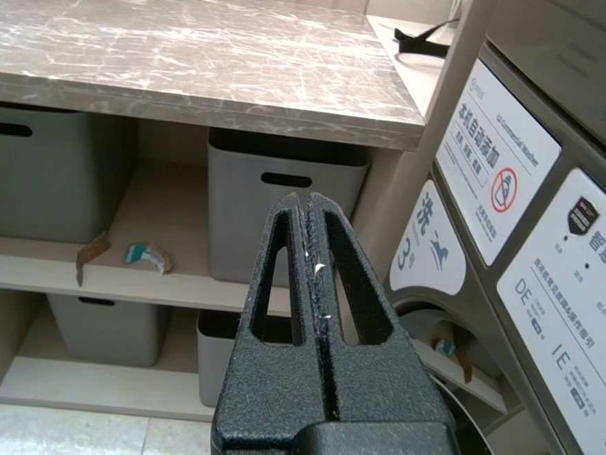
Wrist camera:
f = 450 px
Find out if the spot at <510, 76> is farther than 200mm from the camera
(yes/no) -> Yes
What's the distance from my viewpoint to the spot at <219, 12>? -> 771mm
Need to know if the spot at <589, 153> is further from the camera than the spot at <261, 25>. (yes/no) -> No
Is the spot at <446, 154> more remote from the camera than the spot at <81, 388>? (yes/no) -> No
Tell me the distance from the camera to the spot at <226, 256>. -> 792mm
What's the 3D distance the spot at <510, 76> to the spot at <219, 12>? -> 585mm
